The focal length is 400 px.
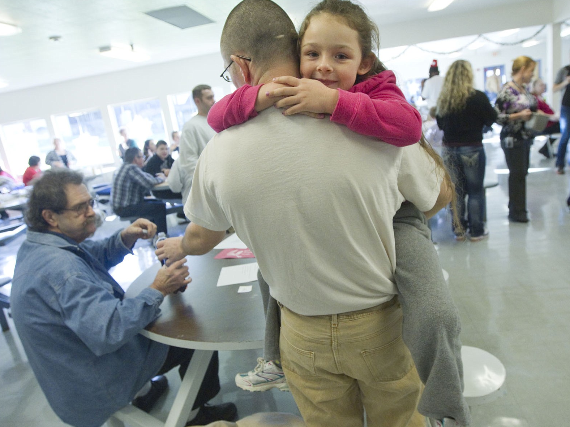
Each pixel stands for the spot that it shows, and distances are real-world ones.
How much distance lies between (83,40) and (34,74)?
12.0ft

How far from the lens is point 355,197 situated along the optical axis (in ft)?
2.62

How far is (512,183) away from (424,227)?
3774 millimetres

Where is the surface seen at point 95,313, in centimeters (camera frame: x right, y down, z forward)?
(-67, 35, 142)

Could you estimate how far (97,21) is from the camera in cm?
622

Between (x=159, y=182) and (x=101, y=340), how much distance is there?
4.26 m

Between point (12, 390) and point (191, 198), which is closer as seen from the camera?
point (191, 198)

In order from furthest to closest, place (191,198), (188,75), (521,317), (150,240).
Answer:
(188,75), (150,240), (521,317), (191,198)

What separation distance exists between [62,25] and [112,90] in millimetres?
5773

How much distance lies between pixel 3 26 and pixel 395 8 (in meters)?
6.64

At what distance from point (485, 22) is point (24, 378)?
34.0ft

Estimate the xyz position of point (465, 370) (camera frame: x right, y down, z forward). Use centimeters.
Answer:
(85, 74, 185)

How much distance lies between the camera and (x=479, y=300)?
275 cm

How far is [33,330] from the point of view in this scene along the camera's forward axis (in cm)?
148

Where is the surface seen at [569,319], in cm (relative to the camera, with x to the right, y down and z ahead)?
(173, 65, 235)

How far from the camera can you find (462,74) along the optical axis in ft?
11.5

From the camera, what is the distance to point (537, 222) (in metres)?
4.12

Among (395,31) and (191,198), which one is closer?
(191,198)

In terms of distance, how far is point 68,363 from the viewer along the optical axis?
151 centimetres

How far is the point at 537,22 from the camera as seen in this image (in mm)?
8545

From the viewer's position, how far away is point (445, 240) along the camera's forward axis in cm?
408

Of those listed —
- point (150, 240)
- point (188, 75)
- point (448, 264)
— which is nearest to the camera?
point (448, 264)

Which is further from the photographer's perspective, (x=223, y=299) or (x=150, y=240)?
(x=150, y=240)
